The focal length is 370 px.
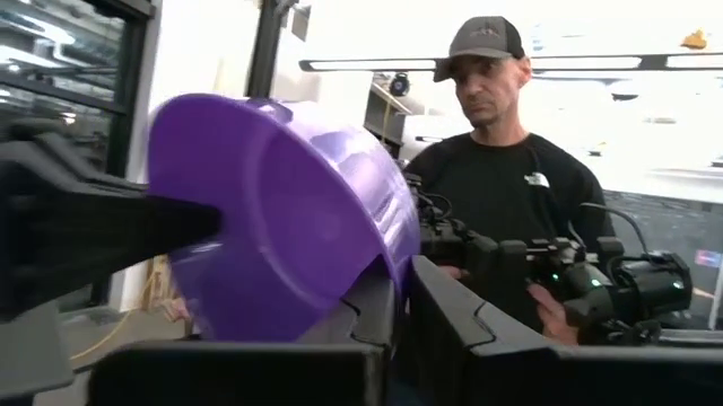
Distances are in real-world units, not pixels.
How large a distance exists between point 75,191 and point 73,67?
3673mm

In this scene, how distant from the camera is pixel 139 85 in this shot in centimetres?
301.1

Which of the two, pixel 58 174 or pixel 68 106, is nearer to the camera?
pixel 58 174

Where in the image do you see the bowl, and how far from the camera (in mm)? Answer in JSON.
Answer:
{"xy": [282, 214], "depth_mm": 166}

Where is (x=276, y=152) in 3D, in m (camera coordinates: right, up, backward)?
(-0.036, 0.022, -0.149)

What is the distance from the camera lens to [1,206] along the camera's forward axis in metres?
0.121

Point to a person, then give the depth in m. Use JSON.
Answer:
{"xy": [504, 193], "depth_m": 0.776}

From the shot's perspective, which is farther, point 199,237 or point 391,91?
point 391,91

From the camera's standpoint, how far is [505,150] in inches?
32.17

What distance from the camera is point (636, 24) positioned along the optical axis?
81.90 inches

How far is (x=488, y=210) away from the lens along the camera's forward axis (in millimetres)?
775

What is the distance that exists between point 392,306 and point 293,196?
0.094m

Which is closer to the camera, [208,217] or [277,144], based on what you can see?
[277,144]

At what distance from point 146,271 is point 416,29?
306.1cm

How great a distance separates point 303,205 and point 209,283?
61 millimetres

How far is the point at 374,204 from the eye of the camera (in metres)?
0.099

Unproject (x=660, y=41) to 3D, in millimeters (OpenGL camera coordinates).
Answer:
(1623, 912, -1987)

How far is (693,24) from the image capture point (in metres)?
1.920

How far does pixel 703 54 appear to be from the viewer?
1.870 metres
